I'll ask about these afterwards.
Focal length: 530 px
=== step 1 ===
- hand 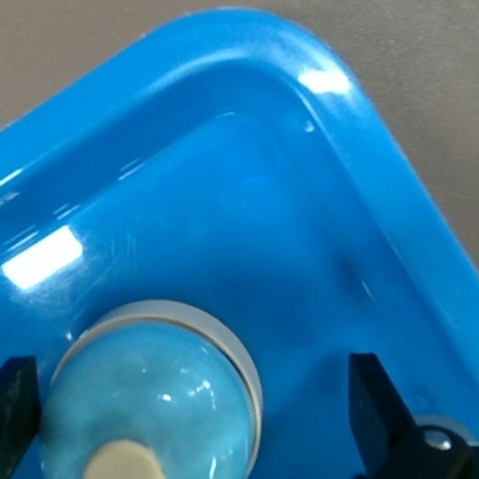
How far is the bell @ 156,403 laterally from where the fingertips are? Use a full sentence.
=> Seen from the wrist camera, the bell @ 156,403 is offset from the fingertips by 7 mm to the left.
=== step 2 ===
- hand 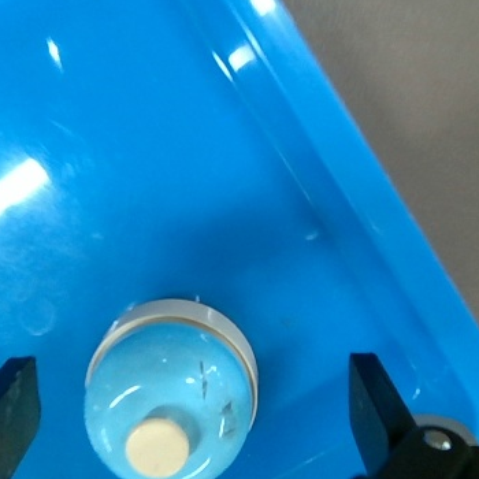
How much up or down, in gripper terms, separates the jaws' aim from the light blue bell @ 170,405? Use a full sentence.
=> The vertical component of the light blue bell @ 170,405's offset from the gripper axis, in the wrist image, is 16 mm down.
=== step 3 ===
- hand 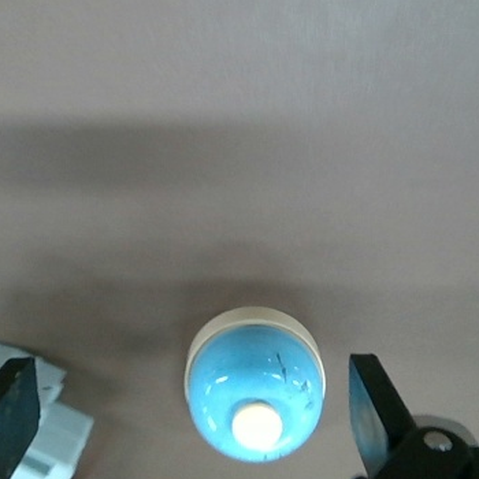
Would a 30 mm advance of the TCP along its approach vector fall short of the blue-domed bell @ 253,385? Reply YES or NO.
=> YES
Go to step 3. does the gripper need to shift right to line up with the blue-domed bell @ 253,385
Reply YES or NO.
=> YES
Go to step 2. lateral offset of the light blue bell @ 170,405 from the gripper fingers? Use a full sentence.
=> Relative to the jaws, the side-to-side position of the light blue bell @ 170,405 is 8 mm to the left.
